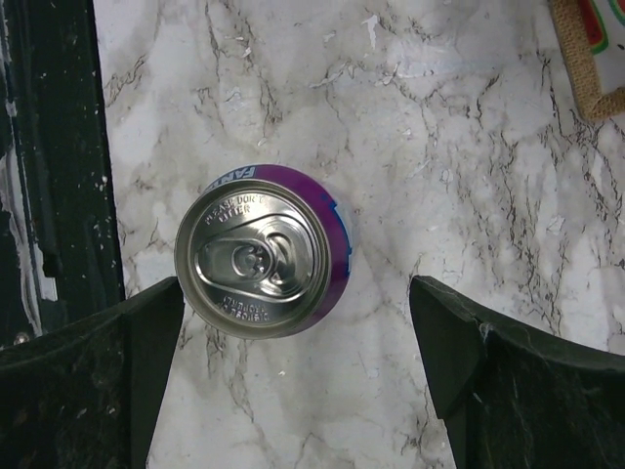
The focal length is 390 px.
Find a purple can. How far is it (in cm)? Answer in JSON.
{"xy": [264, 241], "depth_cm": 12.8}
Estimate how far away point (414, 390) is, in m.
0.241
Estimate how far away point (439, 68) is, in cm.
22.2
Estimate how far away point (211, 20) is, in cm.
23.6
